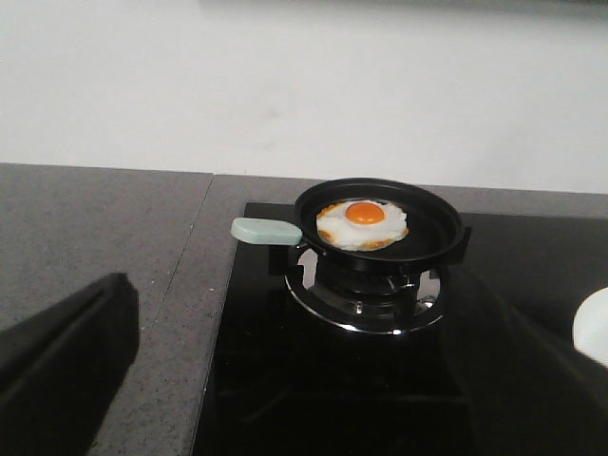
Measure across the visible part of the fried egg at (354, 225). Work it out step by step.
True span ≈ 9.2 cm
Opposite edges: (316, 225), (406, 225)
Apparent span = 406 - 316 = 90 px
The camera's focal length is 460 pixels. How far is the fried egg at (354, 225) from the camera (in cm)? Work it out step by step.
Distance from the camera = focal length · true span / apparent span = 460 · 9.2 / 90 = 47.0 cm
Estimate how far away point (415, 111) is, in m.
0.708
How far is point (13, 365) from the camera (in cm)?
6.4
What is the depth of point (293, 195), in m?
0.695
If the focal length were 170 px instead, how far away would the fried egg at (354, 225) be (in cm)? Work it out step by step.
Distance from the camera = focal length · true span / apparent span = 170 · 9.2 / 90 = 17.4 cm
